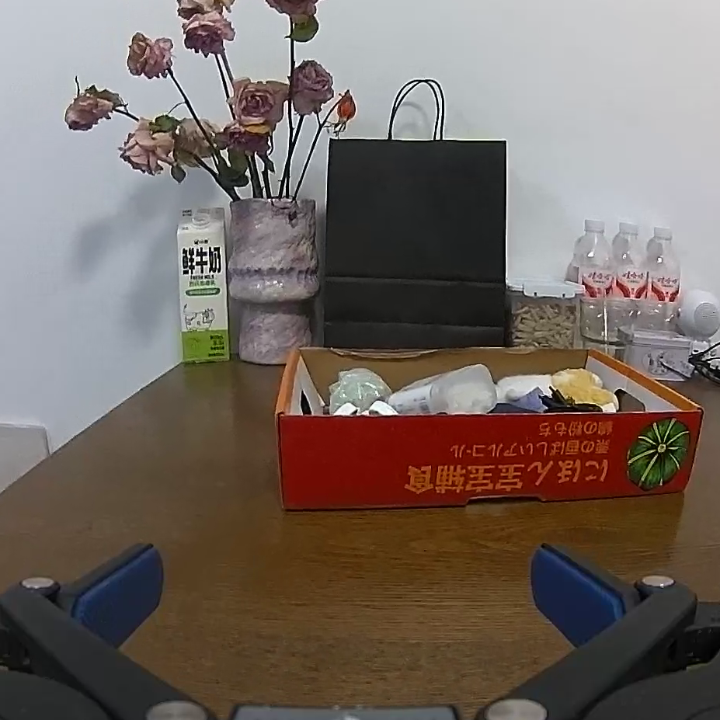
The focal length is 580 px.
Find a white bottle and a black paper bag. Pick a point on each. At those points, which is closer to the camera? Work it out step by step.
White bottle: pixel (443, 388), depth ≈ 48.9 cm
Black paper bag: pixel (415, 240), depth ≈ 78.8 cm
Compare the depths: 48.9 < 78.8
Closer: white bottle
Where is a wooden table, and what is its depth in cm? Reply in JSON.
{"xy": [213, 506], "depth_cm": 42.1}
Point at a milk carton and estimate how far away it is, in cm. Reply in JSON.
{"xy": [203, 288], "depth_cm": 84.5}
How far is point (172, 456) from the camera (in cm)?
51.4
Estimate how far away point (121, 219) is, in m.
0.925
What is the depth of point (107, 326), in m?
0.983
